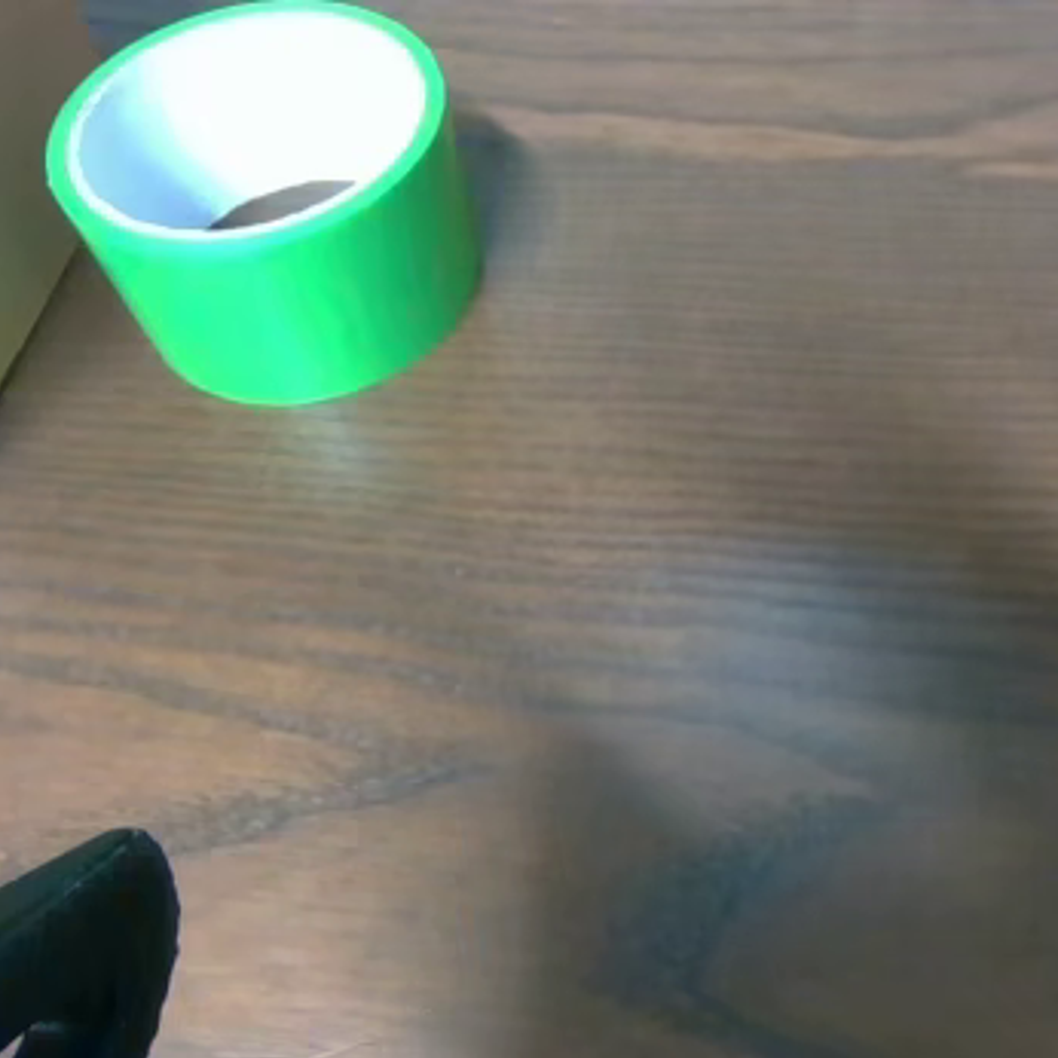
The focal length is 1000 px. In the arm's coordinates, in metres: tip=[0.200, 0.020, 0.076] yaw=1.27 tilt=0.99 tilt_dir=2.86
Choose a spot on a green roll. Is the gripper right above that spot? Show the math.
Green roll: pixel (273, 96)
Where the gripper would land: (658, 1024)
Offset right in the image ≈ -0.099 m
Offset up in the image ≈ 0.215 m
Image right, in the arm's axes = (cos(yaw), sin(yaw)) = (cos(1.27), sin(1.27)) = (0.296, 0.955)
Image up, in the arm's axes = (-sin(yaw), cos(yaw)) = (-0.955, 0.296)
Move = offset right × image right + offset up × image up = -0.099 × (0.296, 0.955) + 0.215 × (-0.955, 0.296) = (-0.235, -0.031) m
Target = tip + move = (0.200, 0.020) + (-0.235, -0.031) = (-0.035, -0.011) m
Length of the move = √((-0.235)² + (-0.031)²) = 0.237 m
Lined up (within 0.02 m)? 0.237 ≥ 0.02, so no
